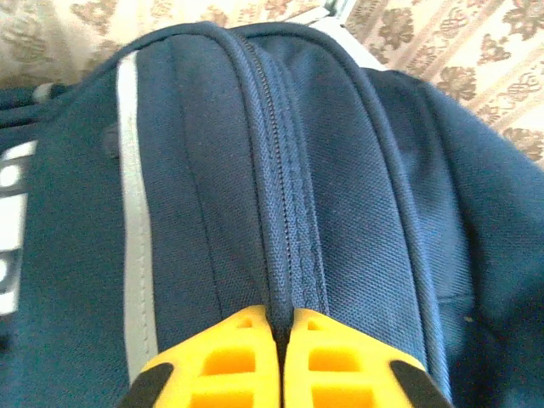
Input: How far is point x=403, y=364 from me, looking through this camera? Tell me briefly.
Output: Approximately 0.062 m.
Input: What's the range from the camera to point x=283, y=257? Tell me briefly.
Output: 0.083 m, roughly.
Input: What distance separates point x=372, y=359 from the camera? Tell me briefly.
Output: Its depth is about 0.064 m.
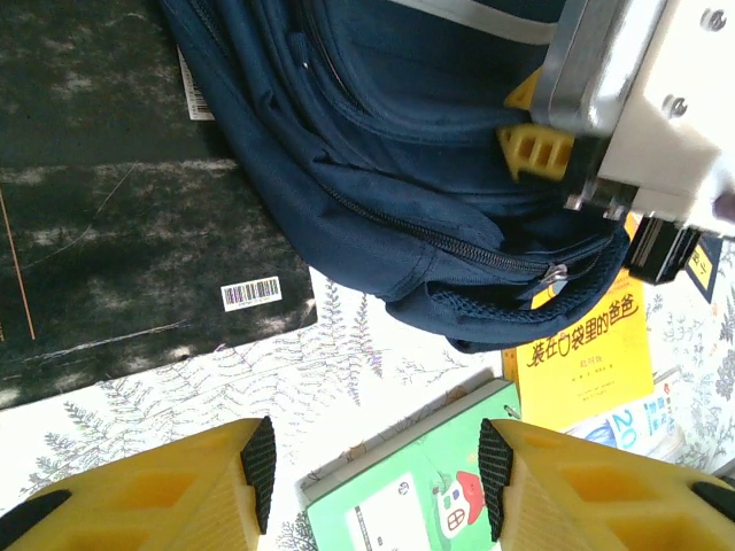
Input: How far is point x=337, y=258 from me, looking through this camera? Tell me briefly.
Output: Approximately 0.184 m.
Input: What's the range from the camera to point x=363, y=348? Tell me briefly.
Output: 0.235 m, roughly.
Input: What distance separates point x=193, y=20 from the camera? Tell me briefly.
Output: Its depth is about 0.159 m.
